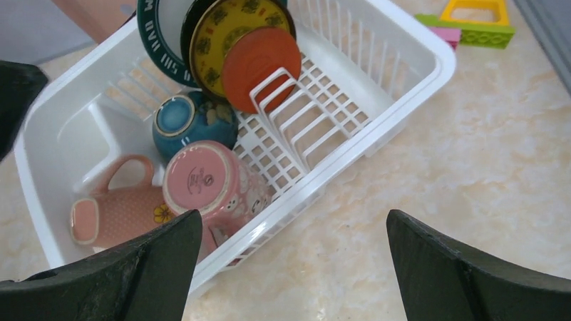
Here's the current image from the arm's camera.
Taking min over x of the image's centre point and the pinkish ceramic cup at (118, 213), which would be picked, the centre or the object?
The object

To separate the pinkish ceramic cup at (118, 213) from the gripper, is it good advice to move the pinkish ceramic cup at (118, 213) toward the camera image's right?
No

